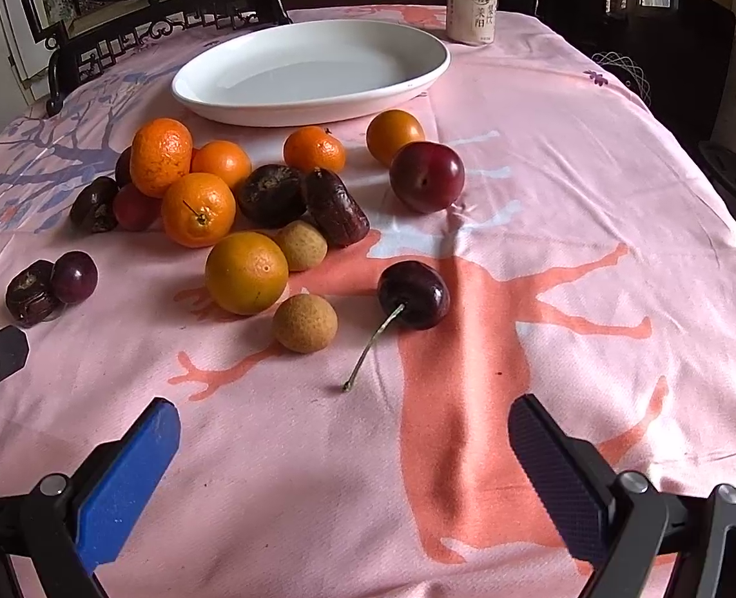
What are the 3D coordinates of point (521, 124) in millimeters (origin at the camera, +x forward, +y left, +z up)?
(279, -125, 138)

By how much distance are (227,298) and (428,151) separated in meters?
0.124

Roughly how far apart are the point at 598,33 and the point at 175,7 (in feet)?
8.194

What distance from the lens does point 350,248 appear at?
202mm

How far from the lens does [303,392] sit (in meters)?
0.153

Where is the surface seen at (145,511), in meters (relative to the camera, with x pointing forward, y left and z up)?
(0.118, 0.084, -0.083)

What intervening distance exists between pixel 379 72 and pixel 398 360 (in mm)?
299

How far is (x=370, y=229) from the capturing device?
0.210 m

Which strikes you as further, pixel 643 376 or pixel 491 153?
pixel 491 153

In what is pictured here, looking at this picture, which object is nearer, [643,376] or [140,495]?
[140,495]

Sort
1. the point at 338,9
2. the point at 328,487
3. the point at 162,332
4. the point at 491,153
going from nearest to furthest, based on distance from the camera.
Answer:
1. the point at 328,487
2. the point at 162,332
3. the point at 491,153
4. the point at 338,9

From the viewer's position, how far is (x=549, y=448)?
8.4 centimetres

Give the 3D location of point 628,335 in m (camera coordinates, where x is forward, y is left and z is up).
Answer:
(0.161, -0.126, -0.018)

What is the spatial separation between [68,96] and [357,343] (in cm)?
62.8

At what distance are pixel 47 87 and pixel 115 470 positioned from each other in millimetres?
1701

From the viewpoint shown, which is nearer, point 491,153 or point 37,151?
point 491,153

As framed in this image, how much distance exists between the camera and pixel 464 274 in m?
0.185

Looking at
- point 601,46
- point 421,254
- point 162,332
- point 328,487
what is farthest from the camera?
point 601,46

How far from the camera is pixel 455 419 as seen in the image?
143 millimetres

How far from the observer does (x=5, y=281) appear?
19.4cm

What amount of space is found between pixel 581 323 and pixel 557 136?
179 millimetres

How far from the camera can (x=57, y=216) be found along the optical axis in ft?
0.769

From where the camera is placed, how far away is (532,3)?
2.764ft
